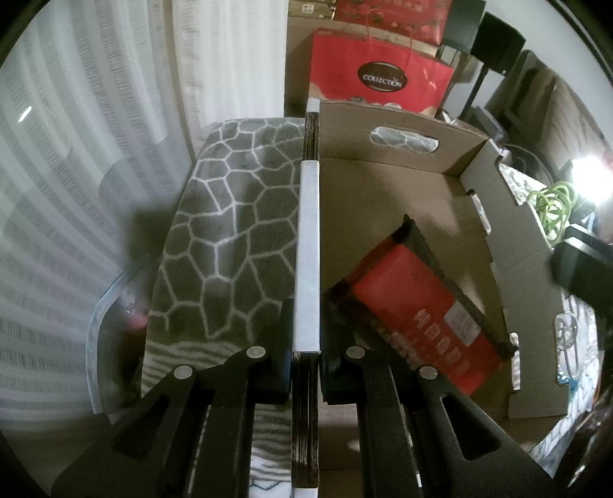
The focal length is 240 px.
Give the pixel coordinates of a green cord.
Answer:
(551, 203)

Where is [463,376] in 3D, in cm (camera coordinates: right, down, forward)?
(7.7, 6.3, 8.3)

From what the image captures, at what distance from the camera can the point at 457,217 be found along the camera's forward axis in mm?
185

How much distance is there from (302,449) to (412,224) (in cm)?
12.4

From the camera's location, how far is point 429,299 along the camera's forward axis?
0.103m

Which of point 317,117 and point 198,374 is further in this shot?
point 317,117

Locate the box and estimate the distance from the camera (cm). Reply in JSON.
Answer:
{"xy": [402, 161], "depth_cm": 20.2}

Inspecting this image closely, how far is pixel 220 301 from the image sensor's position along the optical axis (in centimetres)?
14.3

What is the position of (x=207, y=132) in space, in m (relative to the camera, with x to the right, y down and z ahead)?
(-0.115, -0.135, 0.234)

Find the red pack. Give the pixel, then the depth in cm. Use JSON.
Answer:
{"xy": [417, 318], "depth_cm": 10.1}

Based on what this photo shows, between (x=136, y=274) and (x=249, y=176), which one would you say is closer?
(x=249, y=176)

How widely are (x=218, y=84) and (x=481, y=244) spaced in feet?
1.046

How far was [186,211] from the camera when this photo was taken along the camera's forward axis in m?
0.174

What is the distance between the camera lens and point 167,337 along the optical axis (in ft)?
0.419

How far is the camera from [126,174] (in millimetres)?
232

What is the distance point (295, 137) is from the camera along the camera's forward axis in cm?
22.1

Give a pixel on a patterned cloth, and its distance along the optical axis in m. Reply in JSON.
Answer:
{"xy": [230, 214], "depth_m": 0.174}

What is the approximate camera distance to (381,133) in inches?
7.08

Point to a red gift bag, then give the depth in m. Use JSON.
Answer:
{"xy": [379, 80], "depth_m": 0.416}

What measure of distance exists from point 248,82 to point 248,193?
0.243m

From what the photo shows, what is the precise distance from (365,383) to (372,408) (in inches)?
0.40

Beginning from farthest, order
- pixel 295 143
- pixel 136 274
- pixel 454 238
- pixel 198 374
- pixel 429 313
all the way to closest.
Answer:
pixel 136 274, pixel 295 143, pixel 454 238, pixel 429 313, pixel 198 374
